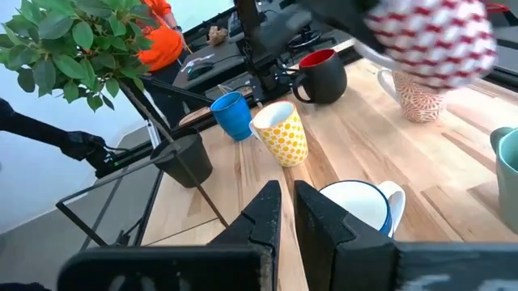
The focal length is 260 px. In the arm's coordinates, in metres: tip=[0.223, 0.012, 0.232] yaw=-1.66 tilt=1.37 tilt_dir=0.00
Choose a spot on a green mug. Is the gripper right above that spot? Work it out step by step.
Green mug: at (504, 136)
Spot straight below the gripper: below the image
Offset right in the image ≈ 0.188 m
Offset up in the image ≈ 0.146 m
Image right, in the arm's axes = (cos(yaw), sin(yaw)) = (cos(-1.66), sin(-1.66)) = (-0.089, -0.996)
Image up, in the arm's axes = (-sin(yaw), cos(yaw)) = (0.996, -0.089)
Move = offset right * image right + offset up * image up = 0.188 * (-0.089, -0.996) + 0.146 * (0.996, -0.089) = (0.129, -0.200) m
Goal = tip + move = (0.223, 0.012) + (0.129, -0.200) = (0.352, -0.188) m
Length of the move = sqrt(0.129^2 + (-0.200)^2) = 0.238 m
Lined up (within 0.02 m)? 0.238 >= 0.02, so no
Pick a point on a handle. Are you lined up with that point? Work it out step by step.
Handle: at (391, 189)
Spot straight below the gripper: below the image
Offset right in the image ≈ 0.066 m
Offset up in the image ≈ 0.124 m
Image right, in the arm's axes = (cos(yaw), sin(yaw)) = (cos(-1.66), sin(-1.66)) = (-0.089, -0.996)
Image up, in the arm's axes = (-sin(yaw), cos(yaw)) = (0.996, -0.089)
Move = offset right * image right + offset up * image up = 0.066 * (-0.089, -0.996) + 0.124 * (0.996, -0.089) = (0.118, -0.077) m
Goal = tip + move = (0.223, 0.012) + (0.118, -0.077) = (0.341, -0.065) m
Length of the move = sqrt(0.118^2 + (-0.077)^2) = 0.141 m
Lined up (within 0.02 m)? 0.141 >= 0.02, so no
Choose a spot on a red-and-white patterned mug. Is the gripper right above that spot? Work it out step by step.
Red-and-white patterned mug: at (423, 103)
Spot straight below the gripper: below the image
Offset right in the image ≈ 0.189 m
Offset up in the image ≈ 0.321 m
Image right, in the arm's axes = (cos(yaw), sin(yaw)) = (cos(-1.66), sin(-1.66)) = (-0.089, -0.996)
Image up, in the arm's axes = (-sin(yaw), cos(yaw)) = (0.996, -0.089)
Move = offset right * image right + offset up * image up = 0.189 * (-0.089, -0.996) + 0.321 * (0.996, -0.089) = (0.303, -0.217) m
Goal = tip + move = (0.223, 0.012) + (0.303, -0.217) = (0.526, -0.205) m
Length of the move = sqrt(0.303^2 + (-0.217)^2) = 0.373 m
Lined up (within 0.02 m)? 0.373 >= 0.02, so no
